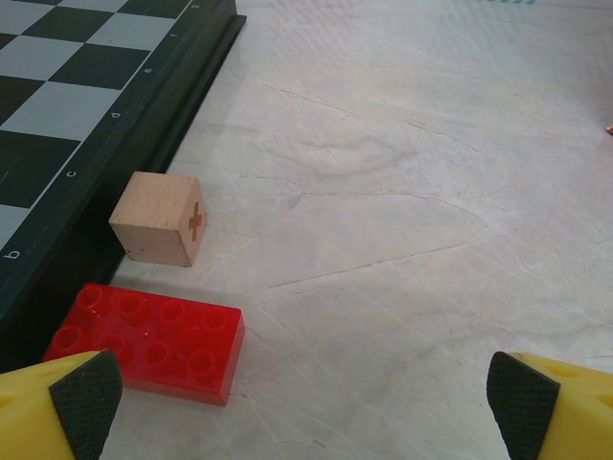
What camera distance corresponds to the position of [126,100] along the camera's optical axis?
184 mm

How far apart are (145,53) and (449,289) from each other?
0.673 feet

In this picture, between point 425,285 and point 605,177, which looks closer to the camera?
point 425,285

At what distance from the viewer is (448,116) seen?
0.254m

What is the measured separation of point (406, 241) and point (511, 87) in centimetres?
17.8

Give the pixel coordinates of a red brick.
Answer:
(148, 339)

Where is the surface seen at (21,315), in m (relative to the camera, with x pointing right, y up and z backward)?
(-0.090, -0.027, -0.120)

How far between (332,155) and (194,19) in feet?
0.411

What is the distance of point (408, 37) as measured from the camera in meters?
0.319

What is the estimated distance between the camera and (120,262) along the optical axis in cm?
17.4

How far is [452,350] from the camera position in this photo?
15.6cm

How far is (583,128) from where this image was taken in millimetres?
252

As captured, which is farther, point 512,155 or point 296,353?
point 512,155

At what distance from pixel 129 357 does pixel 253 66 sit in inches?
8.94

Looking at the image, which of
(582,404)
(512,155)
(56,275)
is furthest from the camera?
(512,155)

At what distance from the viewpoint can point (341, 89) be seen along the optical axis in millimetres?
268

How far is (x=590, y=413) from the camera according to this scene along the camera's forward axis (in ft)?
0.210

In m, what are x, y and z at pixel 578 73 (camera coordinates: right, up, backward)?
(0.220, 0.125, -0.295)
